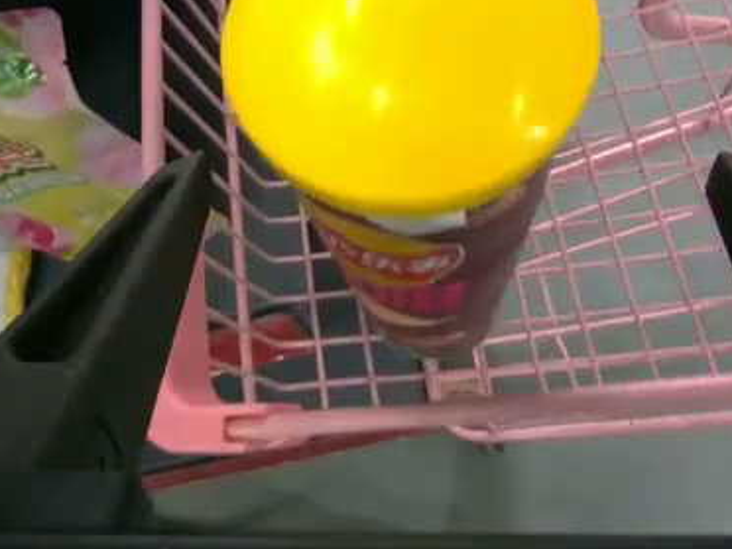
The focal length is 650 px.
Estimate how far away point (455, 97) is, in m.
0.109
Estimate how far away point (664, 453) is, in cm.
81.6
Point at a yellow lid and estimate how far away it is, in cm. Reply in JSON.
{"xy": [412, 40], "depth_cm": 11.2}
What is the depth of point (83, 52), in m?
0.531
